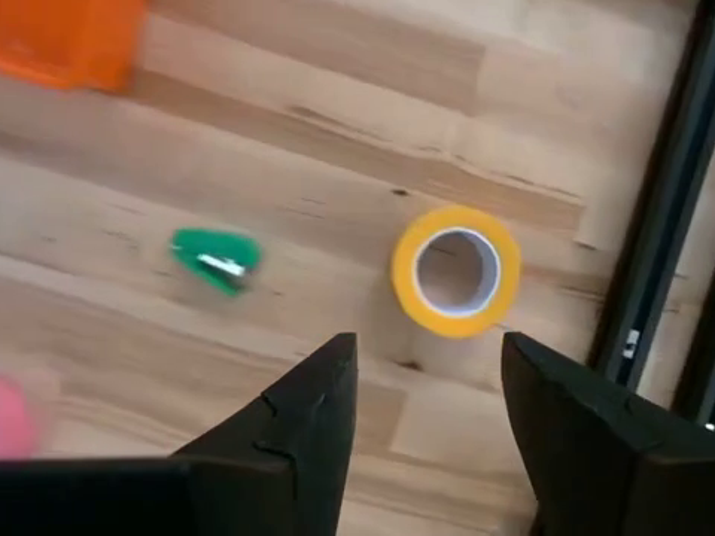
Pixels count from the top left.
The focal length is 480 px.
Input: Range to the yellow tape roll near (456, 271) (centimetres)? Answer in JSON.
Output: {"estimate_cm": 24.9}
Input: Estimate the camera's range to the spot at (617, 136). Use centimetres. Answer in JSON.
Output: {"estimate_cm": 24.5}
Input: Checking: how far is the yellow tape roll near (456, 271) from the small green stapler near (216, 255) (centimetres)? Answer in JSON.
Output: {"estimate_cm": 12.0}
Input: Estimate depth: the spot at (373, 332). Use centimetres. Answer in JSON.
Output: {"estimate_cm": 25.1}
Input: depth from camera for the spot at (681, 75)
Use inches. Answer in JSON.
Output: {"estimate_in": 9.5}
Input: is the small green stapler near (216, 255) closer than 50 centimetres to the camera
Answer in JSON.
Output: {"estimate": true}
